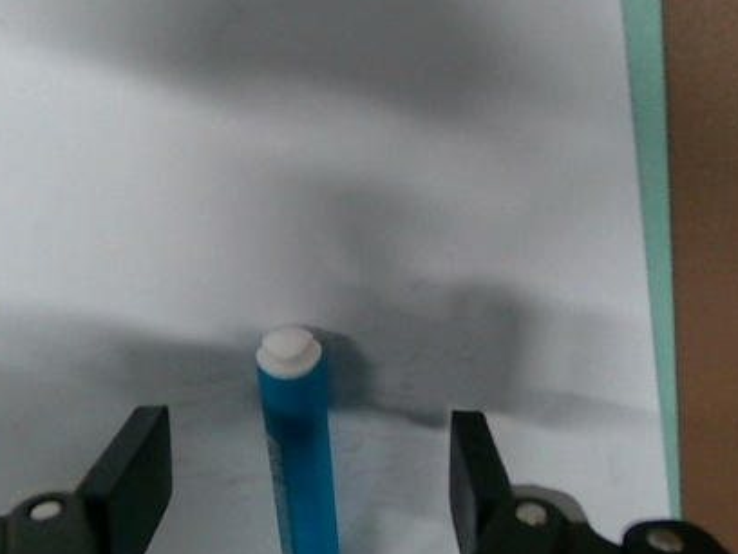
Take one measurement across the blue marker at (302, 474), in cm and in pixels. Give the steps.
Actual span: about 1.5 cm
Endpoints: (273, 476), (332, 472)
Apparent span = sqrt((332 - 273)^2 + (476 - 472)^2) = 59 px
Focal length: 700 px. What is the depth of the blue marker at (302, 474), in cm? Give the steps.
Depth = focal length * actual span / apparent span = 700 * 1.5 / 59 = 17.8 cm
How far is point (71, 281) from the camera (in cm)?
16.7
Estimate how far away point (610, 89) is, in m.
0.15
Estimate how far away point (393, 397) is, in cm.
17.6
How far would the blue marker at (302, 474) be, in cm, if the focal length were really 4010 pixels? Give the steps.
Depth = focal length * actual span / apparent span = 4010 * 1.5 / 59 = 101.9 cm
